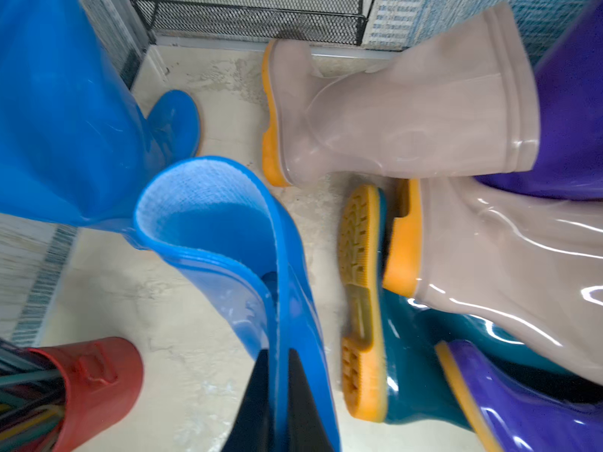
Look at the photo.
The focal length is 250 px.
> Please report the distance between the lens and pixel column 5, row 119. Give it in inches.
About 5.1 inches
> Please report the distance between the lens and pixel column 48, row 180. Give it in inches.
About 6.2 inches
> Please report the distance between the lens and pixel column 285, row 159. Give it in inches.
About 12.6 inches
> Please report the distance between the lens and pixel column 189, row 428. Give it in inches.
About 11.2 inches
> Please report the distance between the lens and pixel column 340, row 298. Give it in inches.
About 13.2 inches
